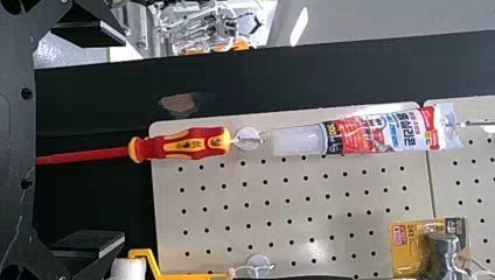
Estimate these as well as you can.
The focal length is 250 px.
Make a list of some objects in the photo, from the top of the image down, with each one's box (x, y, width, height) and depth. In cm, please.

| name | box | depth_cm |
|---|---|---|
| beige pegboard | [425, 96, 70, 175] | 37.0 |
| beige pegboard | [149, 103, 284, 175] | 35.5 |
| silicone sealant tube | [272, 103, 190, 53] | 27.0 |
| red and yellow screwdriver | [36, 127, 202, 39] | 25.0 |
| yellow packaging card | [389, 218, 80, 60] | 28.1 |

